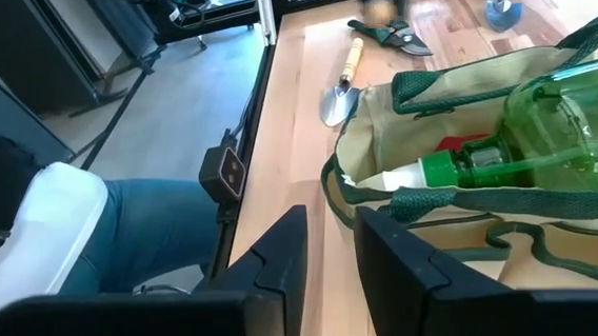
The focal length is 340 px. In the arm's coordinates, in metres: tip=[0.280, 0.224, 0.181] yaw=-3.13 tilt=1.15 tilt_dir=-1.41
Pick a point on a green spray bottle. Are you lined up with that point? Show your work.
Green spray bottle: pixel (550, 117)
Spot straight below the gripper: below the picture
Error right in the picture ≈ 0.098 m
Error up in the picture ≈ 0.064 m
Picture right, in the arm's axes = (cos(yaw), sin(yaw)) = (cos(-3.13), sin(-3.13)) = (-1.000, -0.012)
Picture up, in the arm's axes = (-sin(yaw), cos(yaw)) = (0.012, -1.000)
Move = error right × picture right + error up × picture up = 0.098 × (-1.000, -0.012) + 0.064 × (0.012, -1.000) = (-0.097, -0.065) m
Goal = tip + move = (0.280, 0.224) + (-0.097, -0.065) = (0.183, 0.159) m
Distance to move = √((-0.097)² + (-0.065)²) = 0.117 m
Lined up (within 0.02 m)? 0.117 ≥ 0.02, so no
